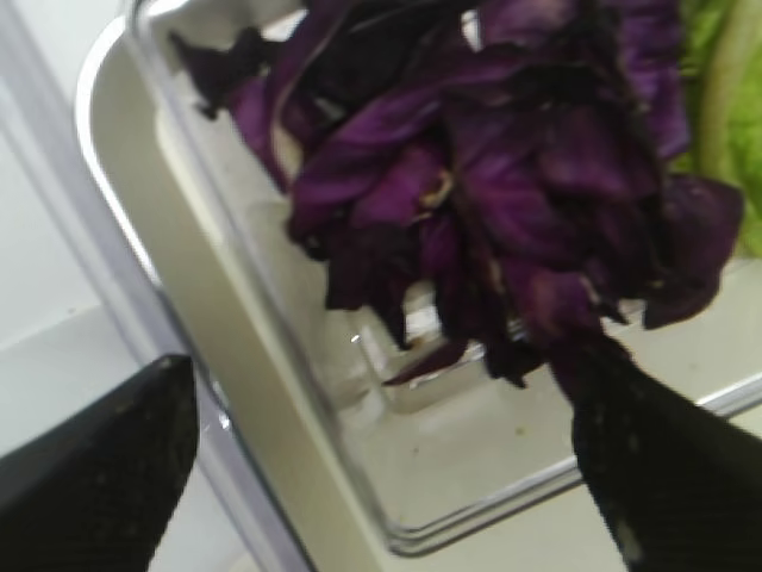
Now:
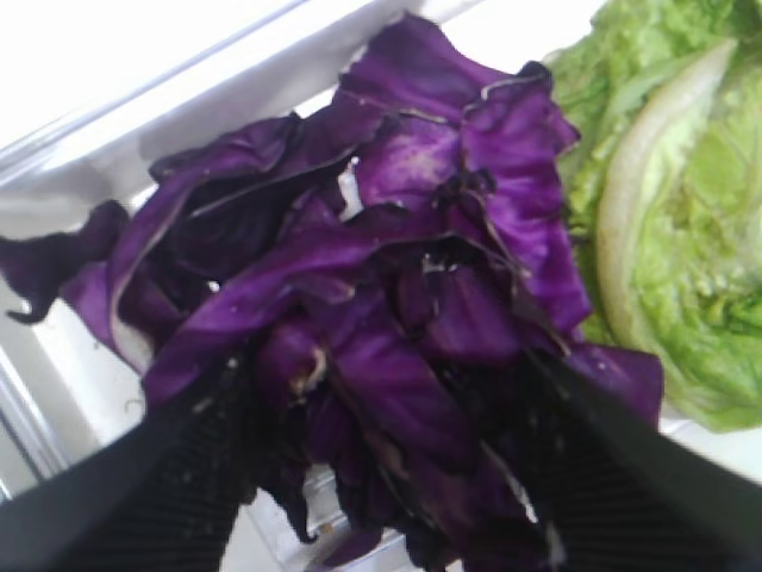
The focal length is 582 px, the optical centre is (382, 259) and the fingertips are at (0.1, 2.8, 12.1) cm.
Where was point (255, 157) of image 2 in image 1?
out of view
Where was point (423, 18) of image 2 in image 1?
out of view
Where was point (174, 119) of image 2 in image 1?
out of view
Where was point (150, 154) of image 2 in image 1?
out of view
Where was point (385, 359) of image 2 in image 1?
[507, 178]
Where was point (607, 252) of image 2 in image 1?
[717, 86]
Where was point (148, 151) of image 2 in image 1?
out of view
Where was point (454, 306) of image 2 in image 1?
[568, 136]
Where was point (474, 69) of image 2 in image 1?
out of view
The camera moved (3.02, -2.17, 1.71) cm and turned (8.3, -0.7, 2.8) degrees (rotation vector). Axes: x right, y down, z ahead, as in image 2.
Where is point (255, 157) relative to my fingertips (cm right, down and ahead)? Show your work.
In image 1: out of view, so can't triangulate
Depth by eye ~ 12.8 cm
Right of the camera = (x - centre x) * depth / focal length = (255 - 382) * 12.8 / 582 = -2.8 cm
Down from the camera = (y - centre y) * depth / focal length = (157 - 259) * 12.8 / 582 = -2.2 cm
Offset = (right, down, depth) - fingertips = (-2.8, -2.2, 12.8) - (0.1, 2.8, 12.1) = (-2.9, -5.0, 0.7) cm
Between the fingers? no
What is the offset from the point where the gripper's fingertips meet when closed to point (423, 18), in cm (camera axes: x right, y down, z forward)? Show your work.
In image 1: out of view, so can't triangulate
Depth by eye ~ 13.1 cm
Right of the camera = (x - centre x) * depth / focal length = (423 - 382) * 13.1 / 582 = 0.9 cm
Down from the camera = (y - centre y) * depth / focal length = (18 - 259) * 13.1 / 582 = -5.4 cm
Offset = (right, down, depth) - fingertips = (0.9, -5.4, 13.1) - (0.1, 2.8, 12.1) = (0.8, -8.2, 1.0) cm
Between the fingers? no
